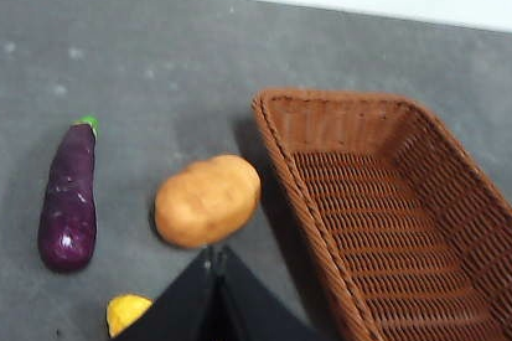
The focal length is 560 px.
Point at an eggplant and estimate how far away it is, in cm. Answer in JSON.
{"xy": [67, 223], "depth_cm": 38.0}
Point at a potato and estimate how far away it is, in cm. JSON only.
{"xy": [208, 200], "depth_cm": 40.9}
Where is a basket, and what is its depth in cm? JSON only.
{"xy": [439, 280], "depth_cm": 46.6}
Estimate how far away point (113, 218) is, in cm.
44.5
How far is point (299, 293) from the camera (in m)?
0.436
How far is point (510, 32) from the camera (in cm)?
97.9
